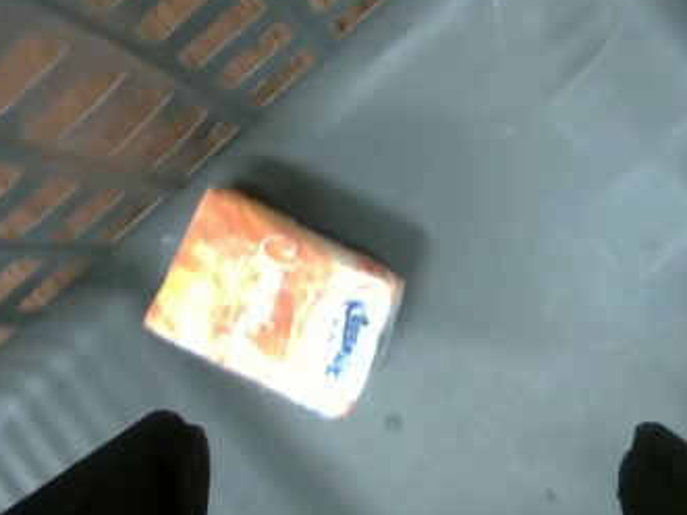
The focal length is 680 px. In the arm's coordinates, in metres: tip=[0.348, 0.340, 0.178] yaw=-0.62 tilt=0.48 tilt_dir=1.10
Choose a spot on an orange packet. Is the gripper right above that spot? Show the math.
Orange packet: pixel (275, 304)
Going straight down, the gripper lands at: (439, 316)
Offset right in the picture ≈ -0.053 m
Offset up in the picture ≈ 0.006 m
Picture right, in the arm's axes = (cos(yaw), sin(yaw)) = (cos(-0.62), sin(-0.62)) = (0.814, -0.581)
Picture up, in the arm's axes = (-sin(yaw), cos(yaw)) = (0.581, 0.814)
Move = offset right × picture right + offset up × picture up = -0.053 × (0.814, -0.581) + 0.006 × (0.581, 0.814) = (-0.040, 0.036) m
Goal = tip + move = (0.348, 0.340) + (-0.040, 0.036) = (0.308, 0.376) m
Length of the move = √((-0.040)² + 0.036²) = 0.054 m
Lined up (within 0.02 m)? 0.054 ≥ 0.02, so no
